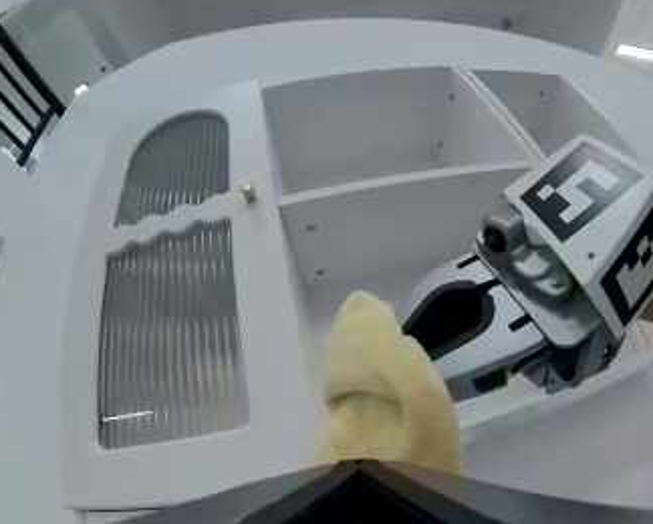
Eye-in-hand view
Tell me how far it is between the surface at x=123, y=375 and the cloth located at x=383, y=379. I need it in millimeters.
About 299 mm.
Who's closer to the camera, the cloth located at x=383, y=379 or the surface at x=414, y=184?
The cloth located at x=383, y=379.
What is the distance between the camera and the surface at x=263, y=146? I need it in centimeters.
About 43.7 cm.
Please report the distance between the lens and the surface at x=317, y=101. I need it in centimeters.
About 59.5 cm.
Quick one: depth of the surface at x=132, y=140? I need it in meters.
About 0.498 m.
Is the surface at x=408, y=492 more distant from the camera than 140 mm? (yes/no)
No.
